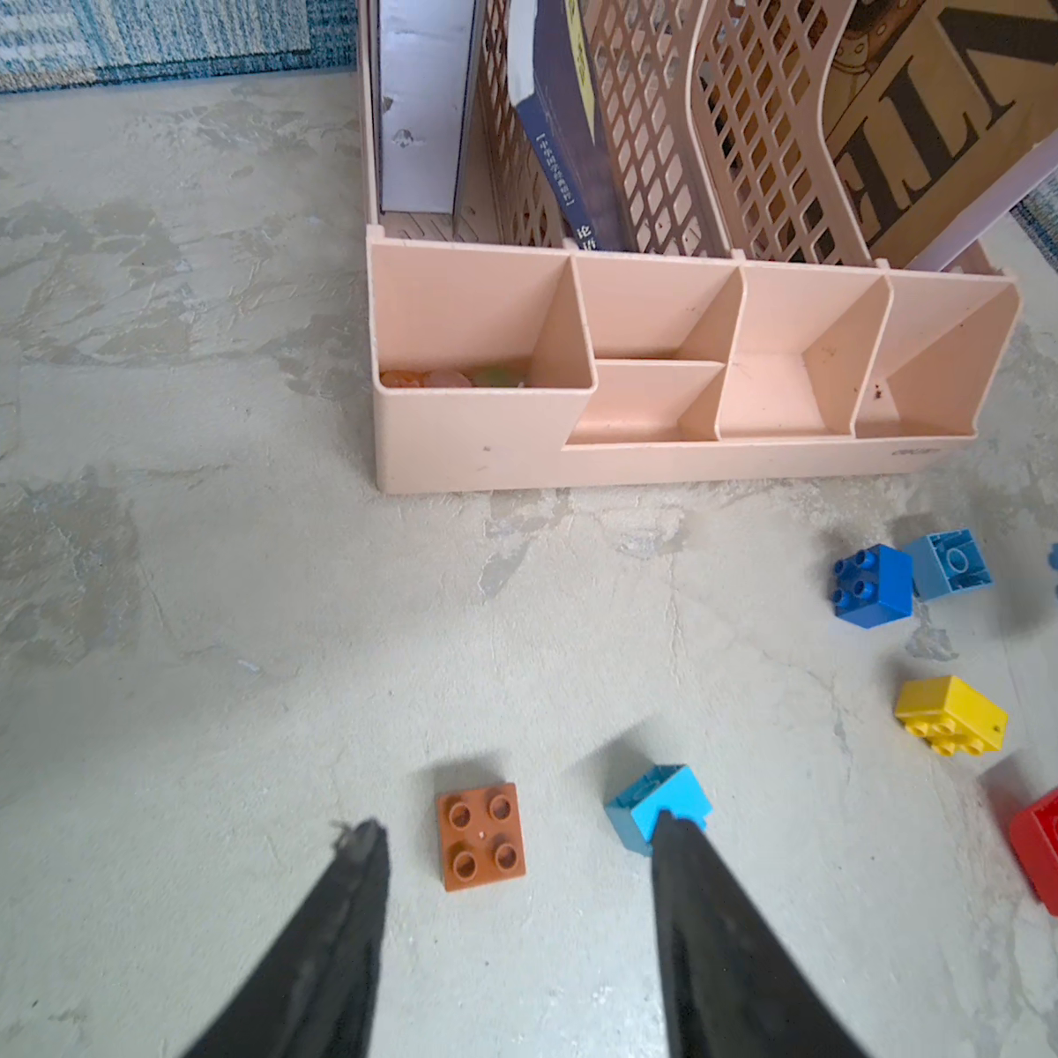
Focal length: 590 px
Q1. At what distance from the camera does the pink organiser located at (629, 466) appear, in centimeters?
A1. 29 centimeters.

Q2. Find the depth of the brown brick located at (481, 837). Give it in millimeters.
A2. 227 millimeters.

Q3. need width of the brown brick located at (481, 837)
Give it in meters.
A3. 0.03 meters.

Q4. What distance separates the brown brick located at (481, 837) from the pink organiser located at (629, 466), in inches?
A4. 6 inches.

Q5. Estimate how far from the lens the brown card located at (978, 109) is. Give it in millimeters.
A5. 265 millimeters.

